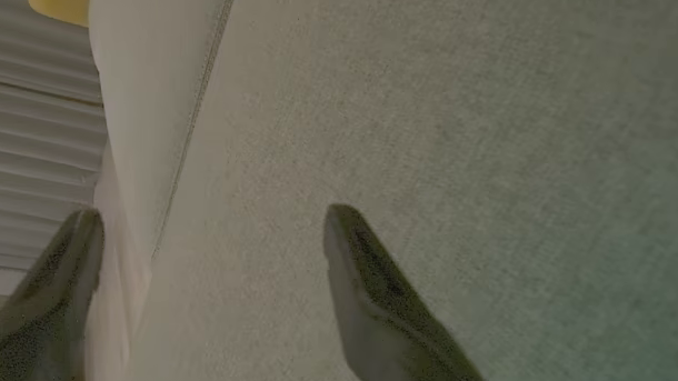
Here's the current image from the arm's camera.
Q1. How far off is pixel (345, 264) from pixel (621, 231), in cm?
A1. Roughly 6.4 centimeters in a straight line.

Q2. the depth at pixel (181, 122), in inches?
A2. Its depth is about 23.0 inches.

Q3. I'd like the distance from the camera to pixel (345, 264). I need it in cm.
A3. The depth is 9.5 centimeters.

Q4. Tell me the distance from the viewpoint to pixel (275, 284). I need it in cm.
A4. Looks like 22.8 centimeters.

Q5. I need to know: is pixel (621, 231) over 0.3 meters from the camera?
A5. No

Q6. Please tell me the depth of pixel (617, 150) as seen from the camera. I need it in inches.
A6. Roughly 5.1 inches from the viewpoint.

